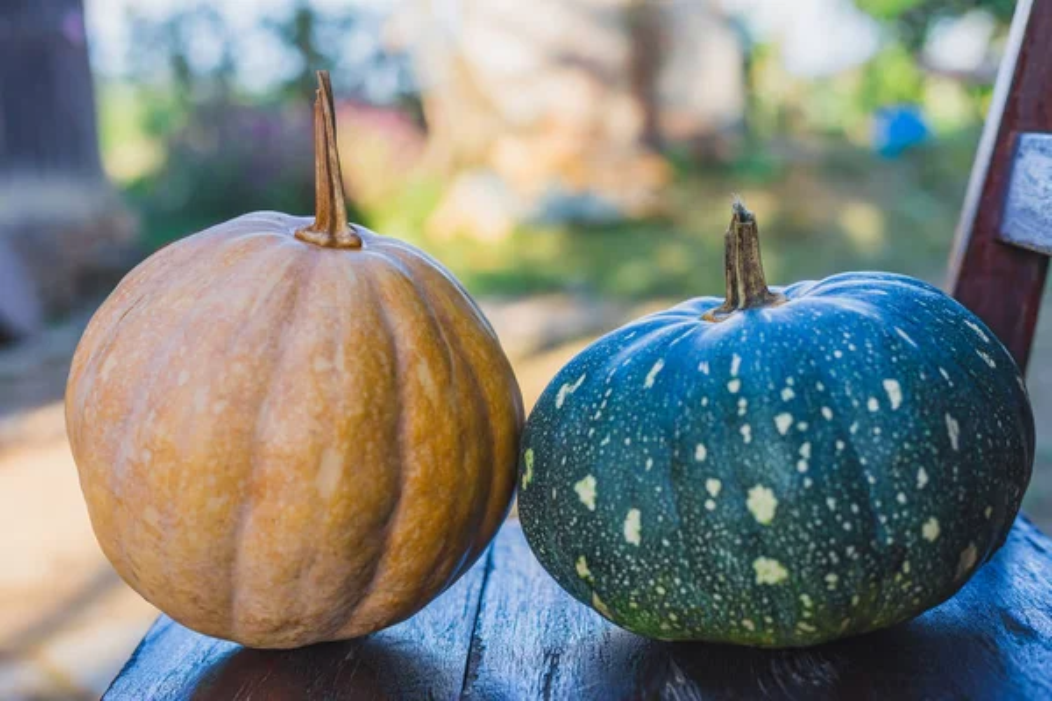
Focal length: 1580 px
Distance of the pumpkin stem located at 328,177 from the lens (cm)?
Roughly 69.5 cm from the viewpoint.

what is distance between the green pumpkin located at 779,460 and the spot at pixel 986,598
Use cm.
Close to 15.1 cm.

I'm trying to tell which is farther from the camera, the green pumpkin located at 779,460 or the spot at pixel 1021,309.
I think the spot at pixel 1021,309.

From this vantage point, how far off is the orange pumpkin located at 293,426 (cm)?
I'd estimate 64.1 cm.

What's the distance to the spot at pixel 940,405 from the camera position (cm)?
The spot at pixel 940,405 sits about 63.3 cm away.

